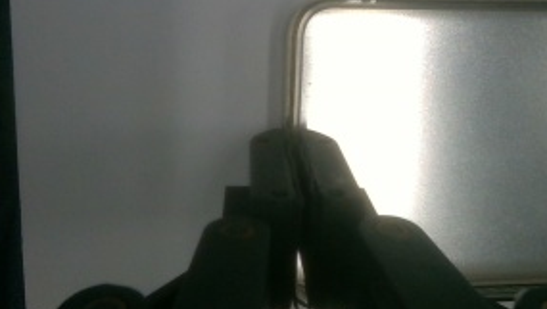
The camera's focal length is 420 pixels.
Tell me how far into the scene the surface at (526, 79) sits, measured from the camera. Answer in a sentence.
Answer: The surface at (526, 79) has a depth from the camera of 116 millimeters.
camera to the surface at (352, 137) distance pls
Answer in a sentence.
Answer: The depth of the surface at (352, 137) is 107 millimeters.
Let me check the distance from the surface at (463, 298) to the surface at (212, 47). Answer in a sentence.
Answer: Measured in 3D, the distance from the surface at (463, 298) to the surface at (212, 47) is 76 millimeters.
Find the real distance, not the image one, between the surface at (352, 137) and the surface at (93, 35). Answer in a sentence.
Answer: The estimated distance from the surface at (93, 35) to the surface at (352, 137) is 69 millimeters.
Along the viewing direction, how far away is the surface at (190, 54)? Answer in a sentence.
Answer: The camera is separated from the surface at (190, 54) by 103 millimeters.
From the camera, how far is the surface at (169, 87)? Answer in a sentence.
Answer: The surface at (169, 87) appears at a camera distance of 104 millimeters.
